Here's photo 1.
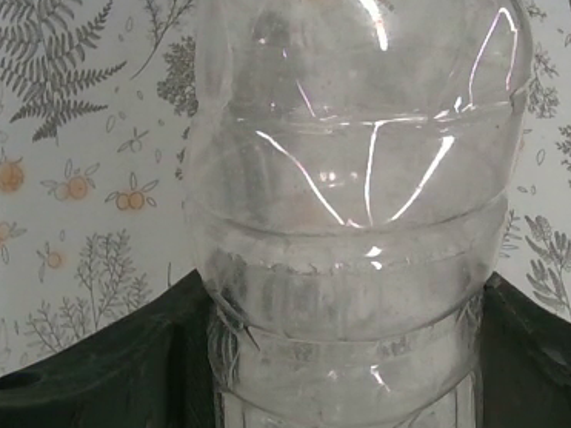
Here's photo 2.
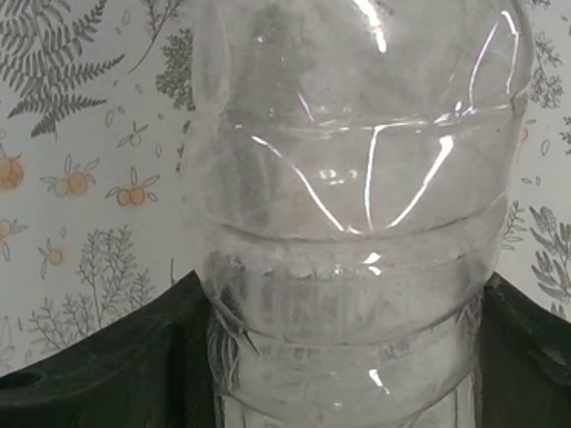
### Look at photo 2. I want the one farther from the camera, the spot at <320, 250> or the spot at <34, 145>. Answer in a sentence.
Depth comparison of the spot at <320, 250> and the spot at <34, 145>: the farther is the spot at <34, 145>.

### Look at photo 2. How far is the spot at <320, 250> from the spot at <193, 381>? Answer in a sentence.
Between the spot at <320, 250> and the spot at <193, 381>, the distance is 1.5 inches.

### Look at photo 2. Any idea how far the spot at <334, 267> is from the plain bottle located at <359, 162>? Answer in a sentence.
As the crow flies, the spot at <334, 267> to the plain bottle located at <359, 162> is 0.6 inches.

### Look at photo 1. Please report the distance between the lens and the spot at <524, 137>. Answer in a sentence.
The camera is separated from the spot at <524, 137> by 12.0 inches.

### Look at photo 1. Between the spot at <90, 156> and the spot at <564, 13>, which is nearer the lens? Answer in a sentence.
Weighing the spot at <564, 13> against the spot at <90, 156> for camera distance, the nearer is the spot at <564, 13>.

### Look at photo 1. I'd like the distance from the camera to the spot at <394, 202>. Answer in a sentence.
The camera's distance to the spot at <394, 202> comes out to 3.4 inches.

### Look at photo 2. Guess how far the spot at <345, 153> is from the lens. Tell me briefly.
The spot at <345, 153> sits 3.3 inches from the camera.

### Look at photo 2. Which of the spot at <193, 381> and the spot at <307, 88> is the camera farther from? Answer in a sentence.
Between the spot at <193, 381> and the spot at <307, 88>, the one lying at greater depth is the spot at <193, 381>.

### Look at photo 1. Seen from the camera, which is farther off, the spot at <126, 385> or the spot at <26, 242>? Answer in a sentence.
Of the spot at <126, 385> and the spot at <26, 242>, the one with the larger depth is the spot at <26, 242>.

